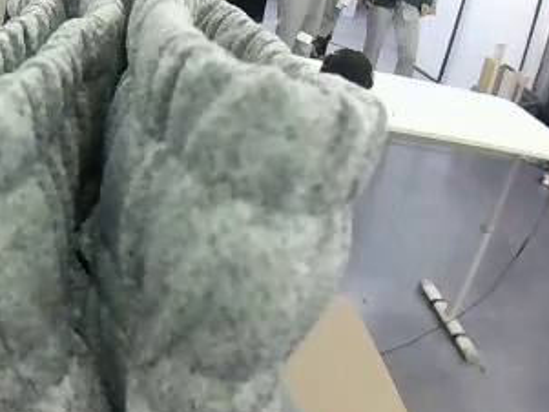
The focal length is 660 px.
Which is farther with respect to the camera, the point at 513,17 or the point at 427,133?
the point at 513,17

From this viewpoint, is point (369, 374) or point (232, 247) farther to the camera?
point (369, 374)

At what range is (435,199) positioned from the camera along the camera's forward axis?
3663 millimetres

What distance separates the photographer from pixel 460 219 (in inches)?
137.45

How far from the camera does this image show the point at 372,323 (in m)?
2.486

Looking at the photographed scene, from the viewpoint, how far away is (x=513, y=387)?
229.8 centimetres

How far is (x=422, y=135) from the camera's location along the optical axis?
6.147 feet

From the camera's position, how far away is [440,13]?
5.934 metres

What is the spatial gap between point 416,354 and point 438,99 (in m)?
0.915

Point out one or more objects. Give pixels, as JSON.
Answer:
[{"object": "grey fabric", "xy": [123, 265]}]

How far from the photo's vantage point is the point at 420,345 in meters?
2.417

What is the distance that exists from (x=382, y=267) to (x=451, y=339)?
506mm

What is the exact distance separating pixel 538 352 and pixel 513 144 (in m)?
1.022

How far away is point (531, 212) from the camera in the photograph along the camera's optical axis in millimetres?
3820

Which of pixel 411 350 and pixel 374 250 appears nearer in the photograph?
pixel 411 350

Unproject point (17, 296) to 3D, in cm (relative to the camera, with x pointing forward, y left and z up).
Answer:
(7.4, 3.0, -1.1)

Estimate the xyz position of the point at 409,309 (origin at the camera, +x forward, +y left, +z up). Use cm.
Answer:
(263.1, -55.3, -41.3)

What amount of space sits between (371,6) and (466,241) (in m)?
1.916
